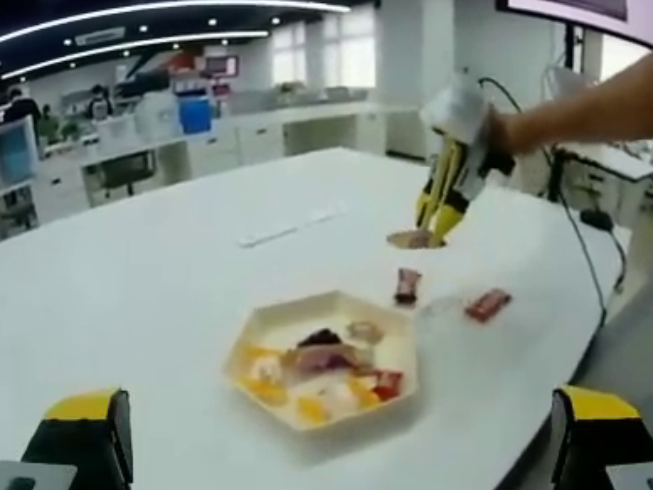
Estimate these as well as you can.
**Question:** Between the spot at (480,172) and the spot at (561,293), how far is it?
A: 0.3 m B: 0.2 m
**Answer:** A

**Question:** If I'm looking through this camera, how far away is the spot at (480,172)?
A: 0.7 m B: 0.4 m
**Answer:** B

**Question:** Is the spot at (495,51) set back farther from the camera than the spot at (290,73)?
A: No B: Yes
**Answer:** A

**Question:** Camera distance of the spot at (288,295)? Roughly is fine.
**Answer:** 0.5 m

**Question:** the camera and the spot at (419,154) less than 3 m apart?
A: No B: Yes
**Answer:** A

